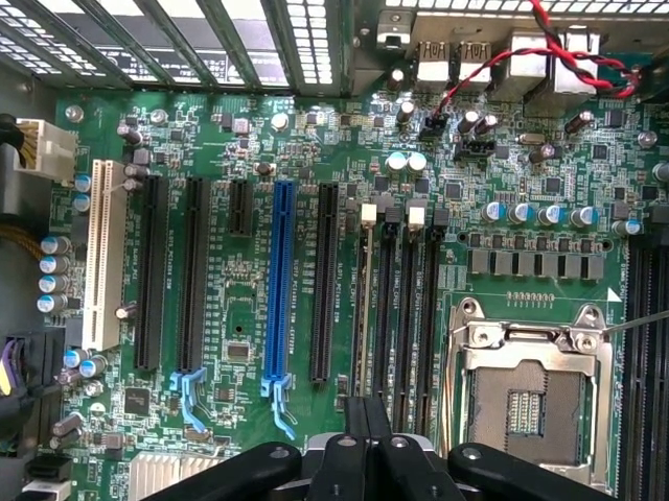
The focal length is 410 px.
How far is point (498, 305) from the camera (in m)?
0.191
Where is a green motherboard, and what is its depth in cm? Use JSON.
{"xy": [398, 279], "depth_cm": 19.2}
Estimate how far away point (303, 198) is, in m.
0.196
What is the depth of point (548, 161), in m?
0.192
